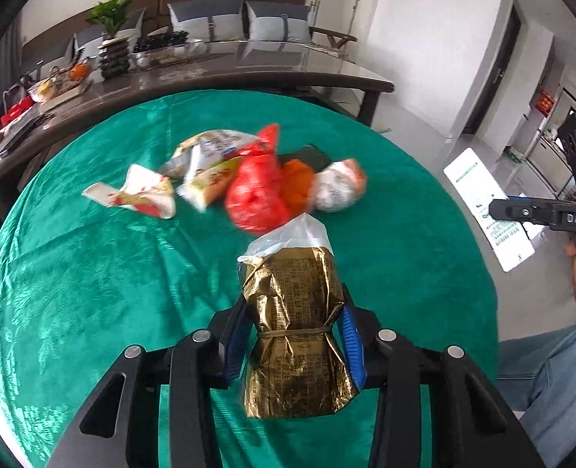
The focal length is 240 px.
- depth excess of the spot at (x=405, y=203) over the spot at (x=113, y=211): 68 millimeters
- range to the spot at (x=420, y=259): 206 millimeters
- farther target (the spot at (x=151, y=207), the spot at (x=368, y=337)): The spot at (x=151, y=207)
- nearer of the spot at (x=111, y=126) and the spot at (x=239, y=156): The spot at (x=239, y=156)
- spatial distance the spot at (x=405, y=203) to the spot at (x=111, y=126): 482 millimeters
